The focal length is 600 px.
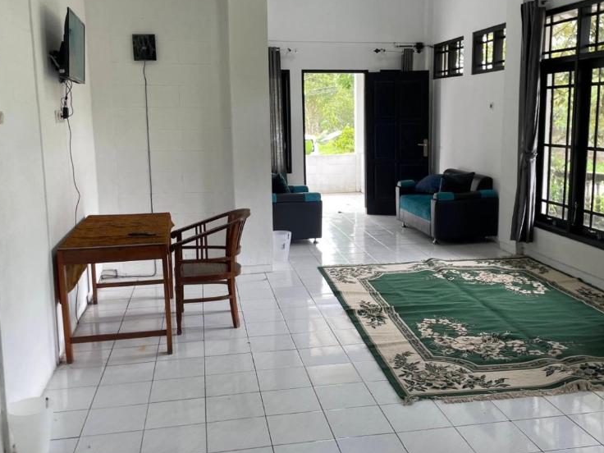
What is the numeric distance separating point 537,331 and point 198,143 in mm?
3253

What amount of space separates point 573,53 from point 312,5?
13.8 ft

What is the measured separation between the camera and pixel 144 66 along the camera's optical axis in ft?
17.1

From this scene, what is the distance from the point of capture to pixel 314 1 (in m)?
8.16

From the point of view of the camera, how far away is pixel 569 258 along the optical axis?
5147 millimetres

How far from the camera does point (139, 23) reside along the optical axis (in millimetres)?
5161

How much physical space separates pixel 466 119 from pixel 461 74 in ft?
2.02

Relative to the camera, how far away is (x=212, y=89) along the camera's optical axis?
210 inches

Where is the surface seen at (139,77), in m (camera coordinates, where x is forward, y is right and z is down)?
(5.23, -1.42, -1.31)

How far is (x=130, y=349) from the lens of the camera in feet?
12.8

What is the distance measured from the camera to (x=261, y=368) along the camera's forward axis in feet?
11.6

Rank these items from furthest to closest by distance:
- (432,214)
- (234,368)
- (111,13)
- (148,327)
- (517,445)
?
(432,214) → (111,13) → (148,327) → (234,368) → (517,445)

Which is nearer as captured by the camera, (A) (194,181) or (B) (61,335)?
(B) (61,335)

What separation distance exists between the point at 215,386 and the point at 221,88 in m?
2.93

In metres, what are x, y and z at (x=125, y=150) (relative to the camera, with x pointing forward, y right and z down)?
(5.33, -1.56, -0.68)

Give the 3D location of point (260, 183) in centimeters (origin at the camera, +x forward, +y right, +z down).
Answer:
(544, -37, -40)

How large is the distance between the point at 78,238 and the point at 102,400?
1.14 meters

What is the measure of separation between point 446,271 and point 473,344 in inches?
67.6

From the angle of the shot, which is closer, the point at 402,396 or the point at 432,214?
the point at 402,396

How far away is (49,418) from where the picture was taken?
107 inches

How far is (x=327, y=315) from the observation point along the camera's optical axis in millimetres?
4371

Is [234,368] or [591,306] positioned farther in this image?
[591,306]

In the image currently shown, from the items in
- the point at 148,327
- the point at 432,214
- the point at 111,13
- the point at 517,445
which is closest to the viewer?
the point at 517,445
